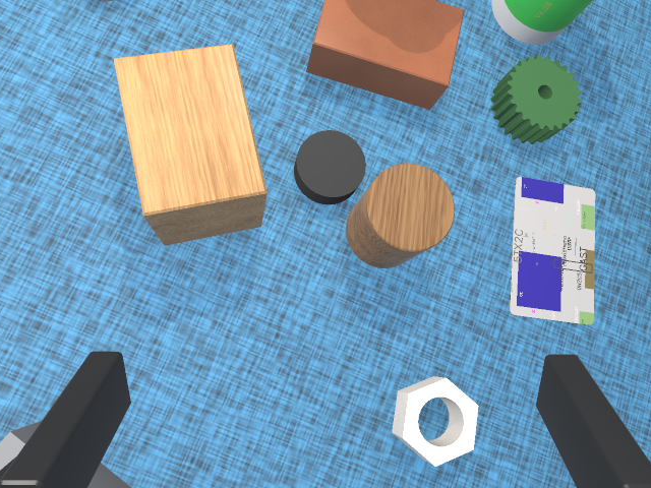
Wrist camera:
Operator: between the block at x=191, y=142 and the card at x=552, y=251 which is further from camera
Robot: card
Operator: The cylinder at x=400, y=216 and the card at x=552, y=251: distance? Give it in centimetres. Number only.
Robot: 12.5
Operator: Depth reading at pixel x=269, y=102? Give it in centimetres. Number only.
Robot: 32.2
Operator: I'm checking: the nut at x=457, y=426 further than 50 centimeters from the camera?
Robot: no
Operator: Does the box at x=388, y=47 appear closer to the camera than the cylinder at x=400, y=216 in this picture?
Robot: no
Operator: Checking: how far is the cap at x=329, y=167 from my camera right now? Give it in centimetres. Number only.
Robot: 30.3
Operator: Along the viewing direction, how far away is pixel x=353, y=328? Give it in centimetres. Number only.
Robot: 30.4
